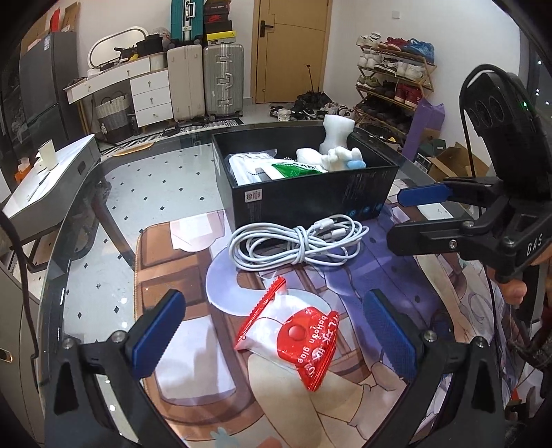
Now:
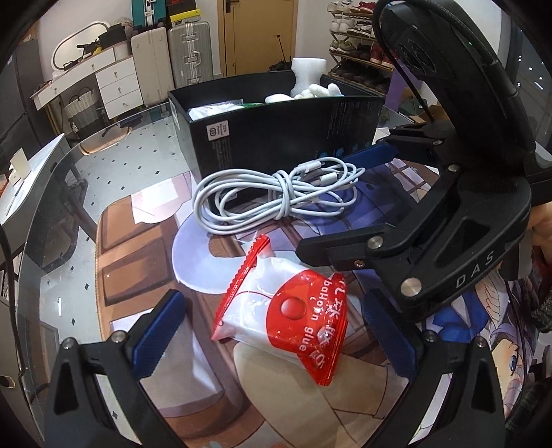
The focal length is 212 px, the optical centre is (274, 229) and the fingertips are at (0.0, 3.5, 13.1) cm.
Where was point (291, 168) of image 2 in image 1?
[309, 225]
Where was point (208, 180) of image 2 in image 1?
[242, 229]
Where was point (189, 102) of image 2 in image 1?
[229, 148]
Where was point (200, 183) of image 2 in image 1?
[236, 232]
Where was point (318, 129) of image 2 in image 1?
[335, 194]
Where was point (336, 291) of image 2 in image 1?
[329, 324]
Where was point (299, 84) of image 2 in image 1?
[328, 141]
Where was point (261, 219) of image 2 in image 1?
[280, 263]
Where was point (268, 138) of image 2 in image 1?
[294, 199]
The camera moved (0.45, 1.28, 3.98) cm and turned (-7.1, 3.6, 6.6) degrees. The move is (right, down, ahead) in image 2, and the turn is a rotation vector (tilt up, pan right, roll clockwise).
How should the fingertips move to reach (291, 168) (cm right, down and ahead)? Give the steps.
Same point in image 1: (309, 225)
Lens distortion: too large to triangulate
Depth by eye ≈ 15.3 cm
Right of the camera = (x − centre x) × depth / focal length = (291 − 274) × 15.3 / 212 = 1.2 cm
Down from the camera = (y − centre y) × depth / focal length = (168 − 229) × 15.3 / 212 = -4.4 cm
Offset = (right, down, depth) − fingertips = (1.2, -4.4, 15.3) − (0.0, 3.5, 13.1) = (1.2, -7.9, 2.2) cm
Between the fingers? no
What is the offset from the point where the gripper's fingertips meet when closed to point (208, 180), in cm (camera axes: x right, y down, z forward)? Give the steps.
Same point in image 1: (242, 229)
Lens distortion: too large to triangulate
Depth by eye ≈ 12.2 cm
Right of the camera ≈ -4.1 cm
Down from the camera ≈ -2.9 cm
Offset = (right, down, depth) − fingertips = (-4.1, -2.9, 12.2) − (0.0, 3.5, 13.1) = (-4.1, -6.4, -0.9) cm
Between the fingers? no
